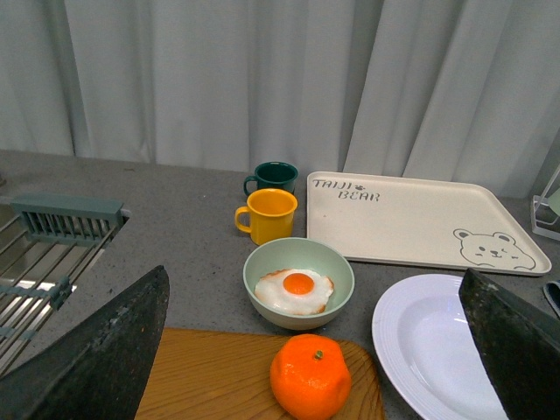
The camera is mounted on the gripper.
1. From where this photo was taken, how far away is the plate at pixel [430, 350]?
Depth: 40.6 centimetres.
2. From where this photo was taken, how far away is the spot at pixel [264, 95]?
Depth: 67.9 centimetres.
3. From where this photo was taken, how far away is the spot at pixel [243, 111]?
Depth: 69.0 centimetres.
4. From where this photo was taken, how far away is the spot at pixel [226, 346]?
Depth: 38.1 centimetres.
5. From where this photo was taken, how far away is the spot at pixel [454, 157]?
Depth: 69.3 centimetres.
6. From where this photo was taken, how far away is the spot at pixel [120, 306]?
Depth: 7.8 centimetres.
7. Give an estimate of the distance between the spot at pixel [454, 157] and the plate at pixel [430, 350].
That's roughly 43.4 centimetres.
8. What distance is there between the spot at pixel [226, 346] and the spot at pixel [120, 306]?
About 32.8 centimetres.
